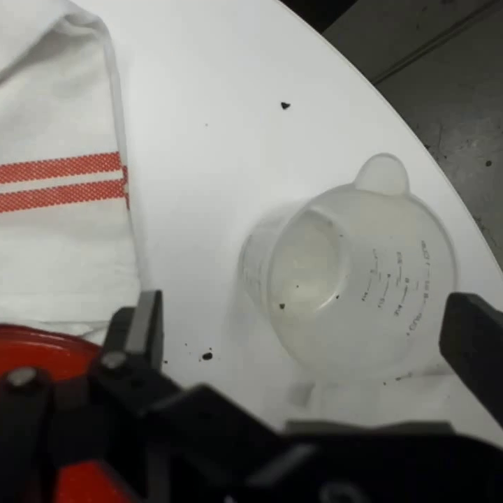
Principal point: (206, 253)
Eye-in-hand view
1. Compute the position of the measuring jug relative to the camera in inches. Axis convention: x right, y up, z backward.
(3.2, -0.3, -11.5)
